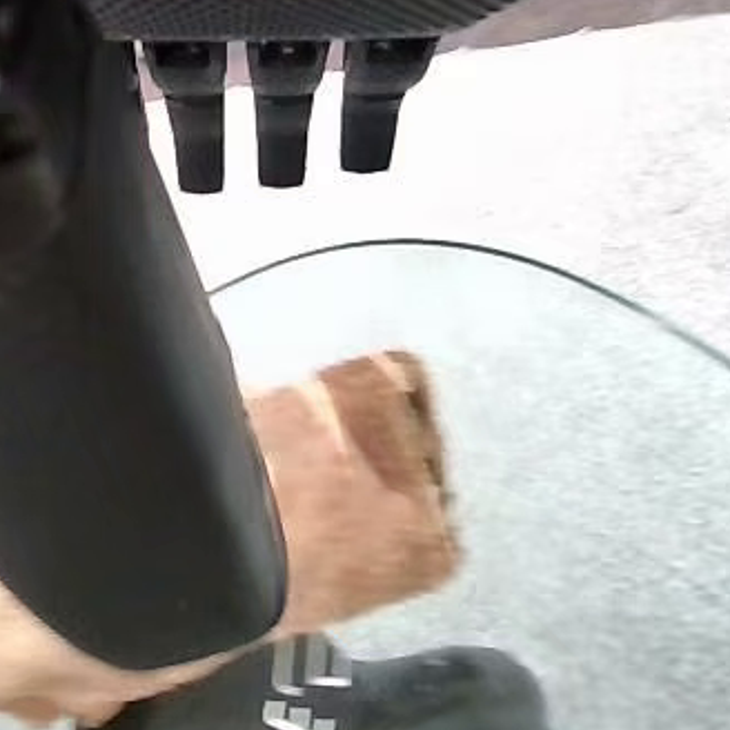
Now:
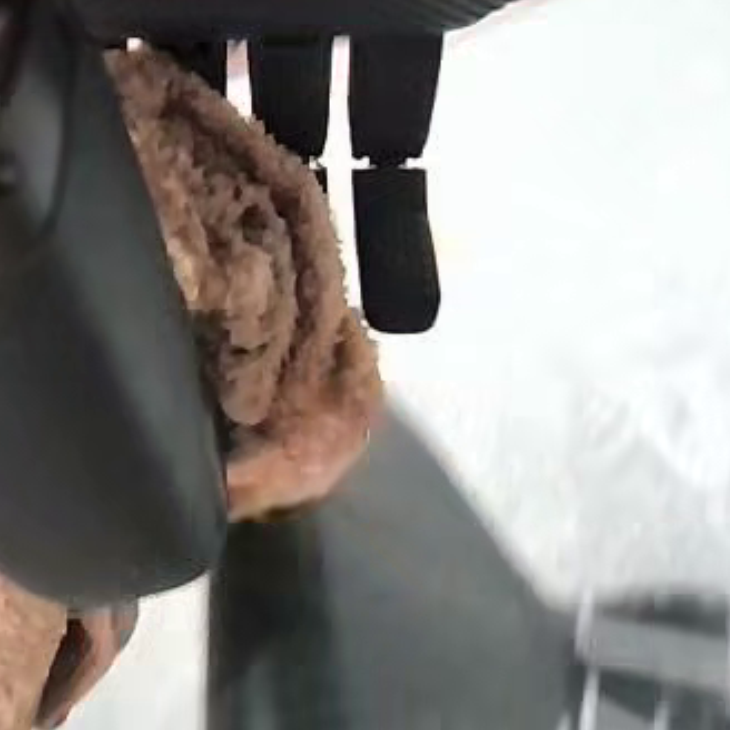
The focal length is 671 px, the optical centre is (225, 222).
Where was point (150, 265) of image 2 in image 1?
on the gripper
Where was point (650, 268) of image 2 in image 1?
[509, 350]
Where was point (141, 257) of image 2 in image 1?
on the gripper
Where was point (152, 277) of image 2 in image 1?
on the gripper
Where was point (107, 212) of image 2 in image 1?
on the gripper
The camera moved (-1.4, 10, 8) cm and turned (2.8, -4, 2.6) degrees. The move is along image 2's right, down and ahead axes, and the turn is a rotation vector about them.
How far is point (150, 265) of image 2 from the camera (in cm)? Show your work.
Match in image 1: it moves with the camera, so can't triangulate
Depth ≈ 7.5 cm
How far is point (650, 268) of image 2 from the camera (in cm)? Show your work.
Match in image 1: (509, 350)
Lens distortion: small
Without the rotation = (509, 350) rotated by (-2.8, 4, -2.6) degrees = (576, 374)
Disparity in y = 374 - 268 = 106 px
Pixels from centre = 374 - 222 = 152 px
Depth = (focal length * move down - pixels from centre * move ahead) / disparity = (671 * 10 - 152 * 8) / 106 = (6710 - 1216) / 106 = 5494 / 106 = 51.8 cm
